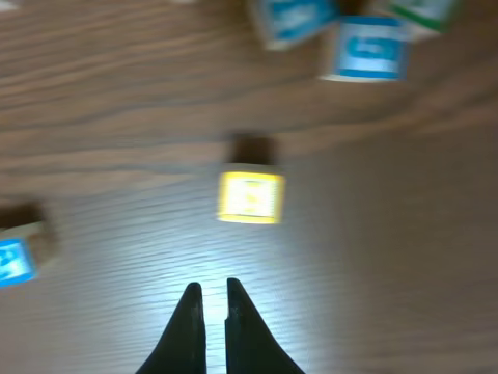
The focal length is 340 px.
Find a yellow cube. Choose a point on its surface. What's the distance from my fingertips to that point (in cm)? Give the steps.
Where the fingertips would meet: pixel (203, 309), depth ~ 9.5 cm
Yellow cube: pixel (252, 190), depth ~ 19.5 cm
Forward = object depth - fingertip depth = 19.5 - 9.5 = 10.0 cm
Right of the fingertips ~ 2.8 cm
Down from the fingertips ~ -3.2 cm
Straight-line distance = sqrt(forward**2 + right**2 + down**2) = sqrt(10.0**2 + 2.8**2 + (-3.2)**2) = 10.9 cm
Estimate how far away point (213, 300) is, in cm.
24.8
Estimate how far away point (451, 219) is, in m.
0.223
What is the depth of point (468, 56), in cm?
20.0
